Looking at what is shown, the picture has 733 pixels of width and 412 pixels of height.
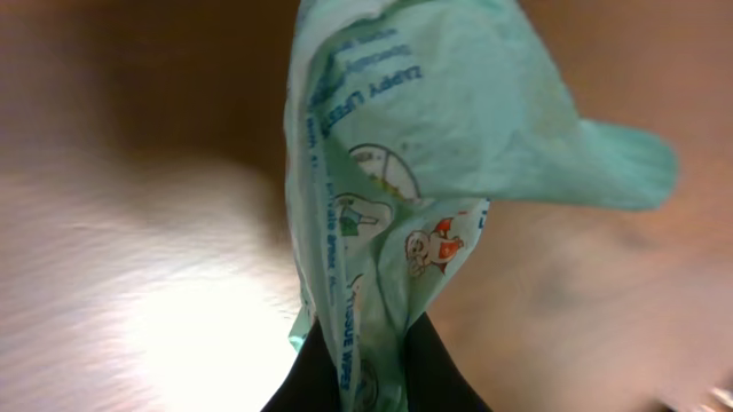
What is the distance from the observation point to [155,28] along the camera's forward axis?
0.12 m

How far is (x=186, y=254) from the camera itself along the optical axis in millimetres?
140

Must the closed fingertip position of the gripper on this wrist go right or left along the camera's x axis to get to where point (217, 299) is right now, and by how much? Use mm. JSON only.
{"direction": "left", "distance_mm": 58}

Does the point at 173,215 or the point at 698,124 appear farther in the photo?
the point at 698,124

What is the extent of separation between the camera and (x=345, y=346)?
0.07m

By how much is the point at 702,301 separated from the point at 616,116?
23.7 cm

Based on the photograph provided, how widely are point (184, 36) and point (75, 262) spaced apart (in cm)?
8.6

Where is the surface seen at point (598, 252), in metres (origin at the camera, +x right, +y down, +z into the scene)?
(0.163, 0.033, 0.255)

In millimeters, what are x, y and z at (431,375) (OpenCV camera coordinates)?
(11, 28, 61)

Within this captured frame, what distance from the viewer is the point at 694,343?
0.35 metres

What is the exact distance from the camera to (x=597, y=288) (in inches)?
10.35

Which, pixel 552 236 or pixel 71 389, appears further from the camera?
pixel 552 236

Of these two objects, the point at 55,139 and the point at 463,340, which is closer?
the point at 55,139

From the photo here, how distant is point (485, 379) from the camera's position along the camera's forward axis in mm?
228

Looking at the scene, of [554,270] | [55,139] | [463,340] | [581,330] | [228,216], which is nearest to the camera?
[55,139]

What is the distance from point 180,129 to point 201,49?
0.03 m

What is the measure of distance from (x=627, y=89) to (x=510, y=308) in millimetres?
157

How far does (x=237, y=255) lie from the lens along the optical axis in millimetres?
148

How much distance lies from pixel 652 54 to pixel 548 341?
200 mm

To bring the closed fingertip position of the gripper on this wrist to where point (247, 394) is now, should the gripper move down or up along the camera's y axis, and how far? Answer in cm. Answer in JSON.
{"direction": "down", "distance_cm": 4.9}

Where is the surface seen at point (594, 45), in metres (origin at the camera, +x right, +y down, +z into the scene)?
(0.135, -0.092, 0.214)

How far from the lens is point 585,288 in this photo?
0.26 meters

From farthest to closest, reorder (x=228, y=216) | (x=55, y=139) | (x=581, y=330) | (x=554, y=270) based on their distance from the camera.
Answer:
(x=581, y=330) → (x=554, y=270) → (x=228, y=216) → (x=55, y=139)

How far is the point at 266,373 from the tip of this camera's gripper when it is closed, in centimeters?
9.1

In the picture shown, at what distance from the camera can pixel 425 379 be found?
0.196 ft

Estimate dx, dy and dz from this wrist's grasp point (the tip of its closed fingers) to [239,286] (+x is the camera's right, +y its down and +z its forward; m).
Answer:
(-0.050, -0.001, 0.057)

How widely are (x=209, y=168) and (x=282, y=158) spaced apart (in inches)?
1.09
